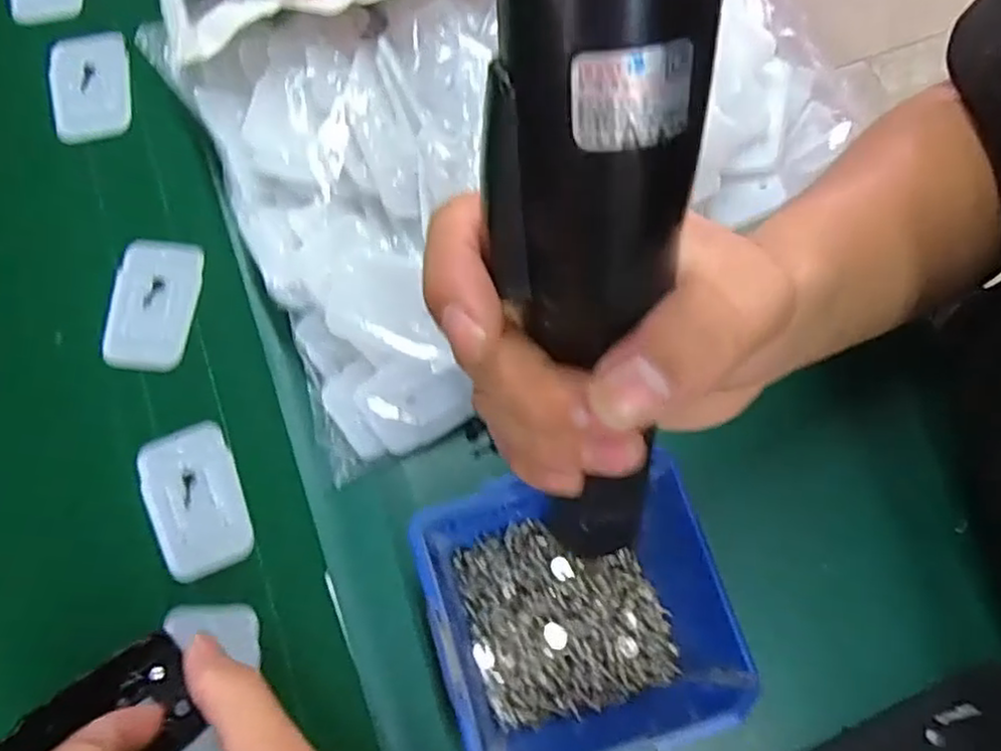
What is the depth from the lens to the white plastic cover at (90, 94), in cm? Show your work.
Edges: (91, 34), (91, 141)
True span parallel to the image plane ~ 6.4 cm
Span in the image = 141 - 34 = 107 px
Focal length ~ 700 px
Depth = focal length * true span / span in the image = 700 * 6.4 / 107 = 41.9 cm
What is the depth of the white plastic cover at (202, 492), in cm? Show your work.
Edges: (172, 433), (220, 570)
True span parallel to the image plane ~ 7.3 cm
Span in the image = sqrt((220 - 172)**2 + (570 - 433)**2) = 145 px
Depth = focal length * true span / span in the image = 700 * 7.3 / 145 = 35.2 cm
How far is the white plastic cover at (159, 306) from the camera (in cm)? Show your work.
Edges: (166, 241), (140, 371)
True span parallel to the image plane ~ 7.2 cm
Span in the image = sqrt((166 - 140)**2 + (371 - 241)**2) = 133 px
Depth = focal length * true span / span in the image = 700 * 7.2 / 133 = 37.9 cm
